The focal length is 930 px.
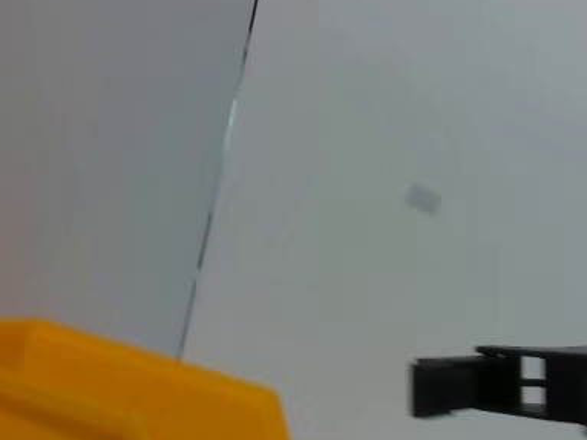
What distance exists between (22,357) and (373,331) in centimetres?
34.3

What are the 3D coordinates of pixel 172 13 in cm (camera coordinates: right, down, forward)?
(-9.7, -16.7, 76.2)

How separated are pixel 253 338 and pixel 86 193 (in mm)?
245

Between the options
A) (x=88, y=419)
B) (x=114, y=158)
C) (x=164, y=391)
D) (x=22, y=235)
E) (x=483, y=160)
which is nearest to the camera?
(x=88, y=419)

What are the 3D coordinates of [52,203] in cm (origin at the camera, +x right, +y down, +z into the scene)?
(-17.0, -1.2, 66.6)

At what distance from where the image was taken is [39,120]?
63.6cm

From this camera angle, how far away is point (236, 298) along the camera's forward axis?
0.879m

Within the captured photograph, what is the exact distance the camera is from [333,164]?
85.7 cm

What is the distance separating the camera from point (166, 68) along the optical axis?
0.769 metres

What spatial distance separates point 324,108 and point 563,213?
0.234 m

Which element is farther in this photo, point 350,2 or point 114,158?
point 350,2

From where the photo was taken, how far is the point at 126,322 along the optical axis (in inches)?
31.21

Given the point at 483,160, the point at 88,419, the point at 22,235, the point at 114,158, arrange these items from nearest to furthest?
the point at 88,419 → the point at 22,235 → the point at 114,158 → the point at 483,160

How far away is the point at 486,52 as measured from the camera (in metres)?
0.822

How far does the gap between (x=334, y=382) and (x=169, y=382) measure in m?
0.313

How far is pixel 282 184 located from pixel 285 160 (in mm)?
23

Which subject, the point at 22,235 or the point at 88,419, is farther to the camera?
the point at 22,235

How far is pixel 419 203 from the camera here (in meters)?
0.831

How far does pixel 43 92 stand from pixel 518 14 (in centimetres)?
41.5

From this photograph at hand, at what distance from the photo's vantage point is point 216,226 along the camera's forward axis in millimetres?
888

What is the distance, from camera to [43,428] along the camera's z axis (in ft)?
1.439

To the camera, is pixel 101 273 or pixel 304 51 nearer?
pixel 101 273

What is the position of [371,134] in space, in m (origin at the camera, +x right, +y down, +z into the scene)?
(0.071, -0.078, 0.848)
